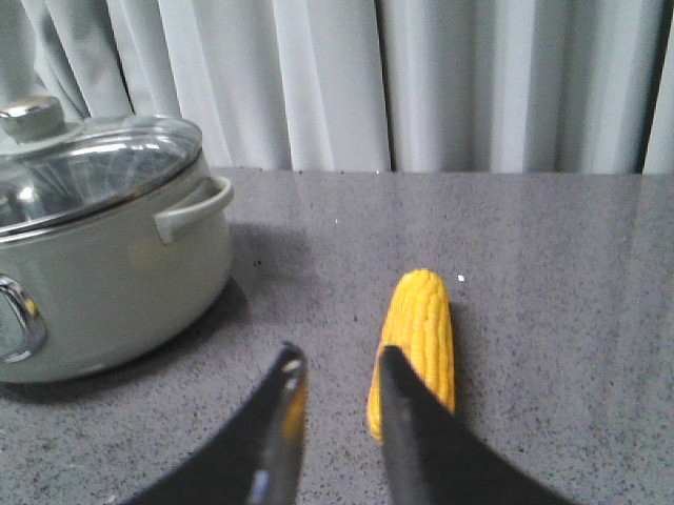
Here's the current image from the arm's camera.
- fingertips—the corn near 417,325 distance?
- Something like 23.3 cm.
